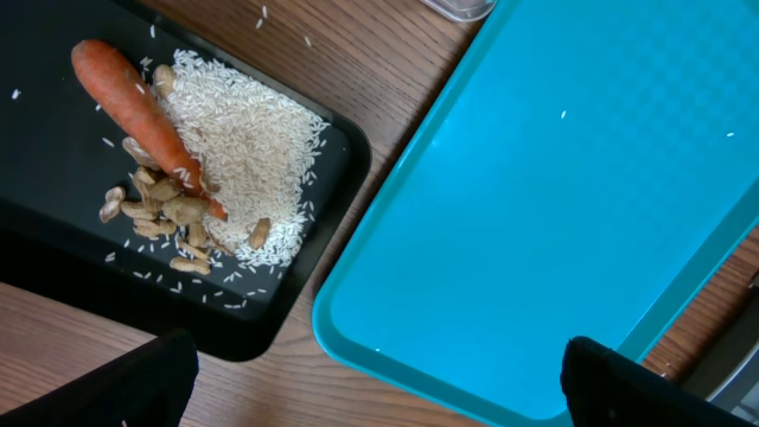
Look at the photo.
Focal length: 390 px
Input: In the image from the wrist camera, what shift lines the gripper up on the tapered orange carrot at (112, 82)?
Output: Move the gripper 0.153 metres left and 0.044 metres up.
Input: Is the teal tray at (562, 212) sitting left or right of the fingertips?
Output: Right, no doubt.
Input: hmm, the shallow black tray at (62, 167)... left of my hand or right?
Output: Left, I think.
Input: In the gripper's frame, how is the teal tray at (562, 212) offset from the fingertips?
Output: The TCP reaches the teal tray at (562, 212) after a tool-frame translation of 0.150 metres right, 0.065 metres down and 0.213 metres forward.
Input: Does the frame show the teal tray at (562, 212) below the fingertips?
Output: No.
